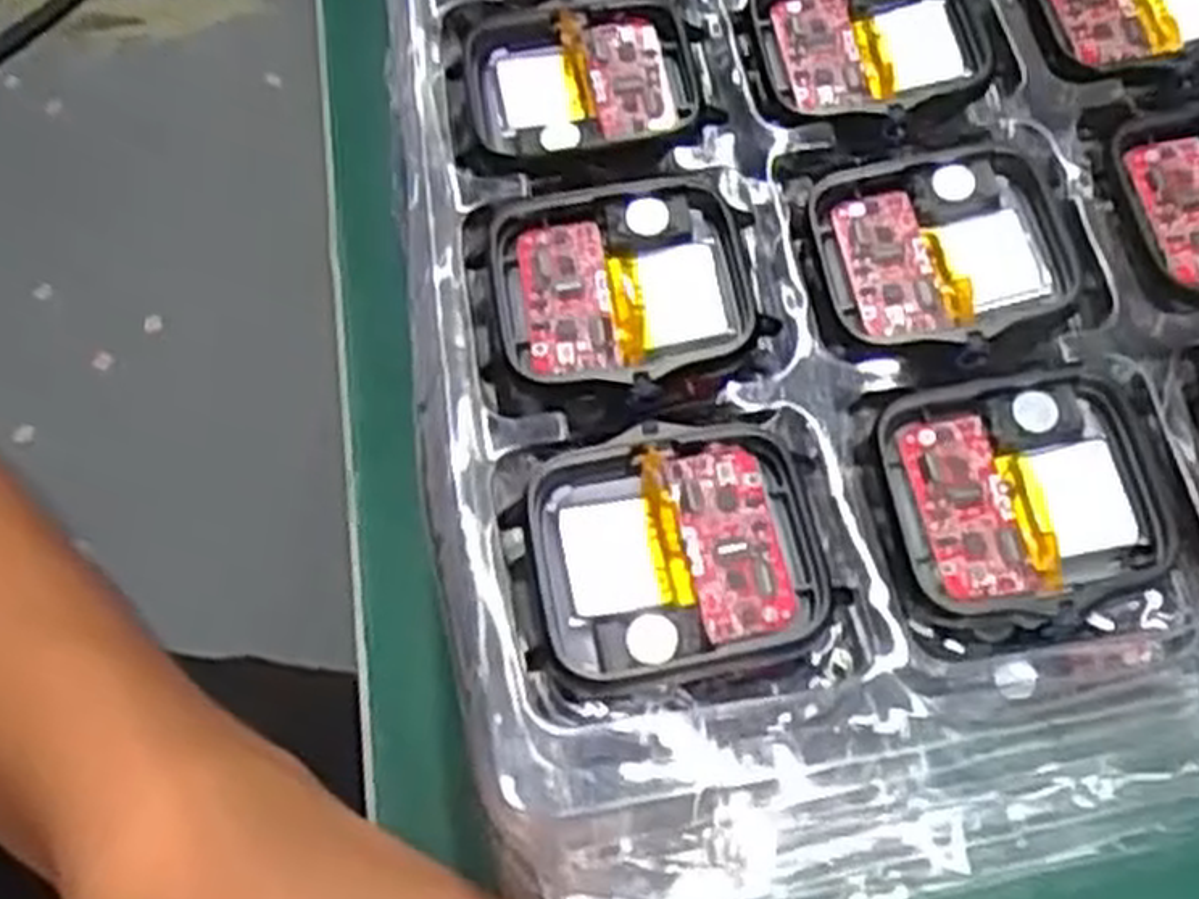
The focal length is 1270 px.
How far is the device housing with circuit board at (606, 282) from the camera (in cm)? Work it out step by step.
Opposite edges: (490, 282), (751, 282)
True size ≈ 4.4 cm
Size in pixels = 751 − 490 = 261 px
Depth = focal length × true size ÷ size in pixels = 1270 × 4.4 ÷ 261 = 21.4 cm
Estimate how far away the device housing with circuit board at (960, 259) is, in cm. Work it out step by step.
Opposite edges: (811, 244), (1072, 244)
True size ≈ 4.5 cm
Size in pixels = 1072 − 811 = 261 px
Depth = focal length × true size ÷ size in pixels = 1270 × 4.5 ÷ 261 = 21.9 cm
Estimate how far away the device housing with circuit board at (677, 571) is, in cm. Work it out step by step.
Opposite edges: (535, 588), (815, 532)
True size ≈ 4.3 cm
Size in pixels = √((815 − 535)² + (588 − 532)²) = 286 px
Depth = focal length × true size ÷ size in pixels = 1270 × 4.3 ÷ 286 = 19.1 cm
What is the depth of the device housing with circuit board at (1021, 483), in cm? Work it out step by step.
Opposite edges: (889, 496), (1152, 498)
True size ≈ 4.1 cm
Size in pixels = √((1152 − 889)² + (498 − 496)²) = 263 px
Depth = focal length × true size ÷ size in pixels = 1270 × 4.1 ÷ 263 = 19.8 cm
